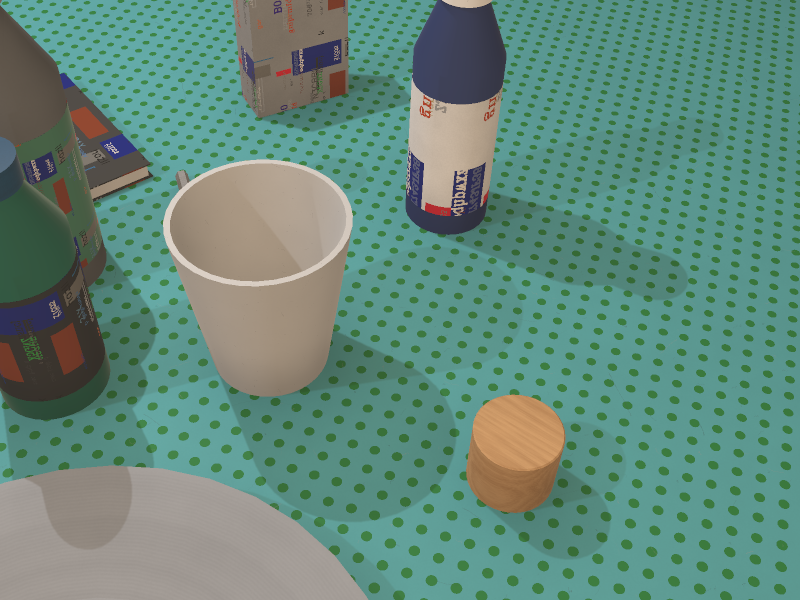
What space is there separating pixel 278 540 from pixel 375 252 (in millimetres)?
203

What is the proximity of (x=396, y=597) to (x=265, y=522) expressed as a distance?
66 mm

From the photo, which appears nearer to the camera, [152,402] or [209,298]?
[209,298]

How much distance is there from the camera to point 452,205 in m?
0.559

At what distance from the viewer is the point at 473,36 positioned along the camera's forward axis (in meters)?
0.488

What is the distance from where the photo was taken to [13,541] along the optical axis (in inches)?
16.34

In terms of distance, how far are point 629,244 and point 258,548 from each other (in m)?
0.292

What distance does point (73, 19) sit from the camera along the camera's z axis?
724 mm

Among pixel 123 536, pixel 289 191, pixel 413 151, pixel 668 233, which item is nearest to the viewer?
pixel 123 536

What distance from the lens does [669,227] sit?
1.929 feet

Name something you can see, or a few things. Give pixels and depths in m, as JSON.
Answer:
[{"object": "cylinder", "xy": [514, 453], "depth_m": 0.427}]

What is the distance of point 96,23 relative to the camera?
72.2cm

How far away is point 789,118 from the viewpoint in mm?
670

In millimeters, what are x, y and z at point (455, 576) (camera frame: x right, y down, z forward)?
(25, 122, 425)

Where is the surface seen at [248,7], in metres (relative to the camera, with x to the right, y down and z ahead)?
(-0.093, -0.179, 0.588)

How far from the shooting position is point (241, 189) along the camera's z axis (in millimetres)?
475

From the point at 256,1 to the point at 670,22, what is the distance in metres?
0.343

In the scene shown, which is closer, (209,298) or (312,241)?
(209,298)
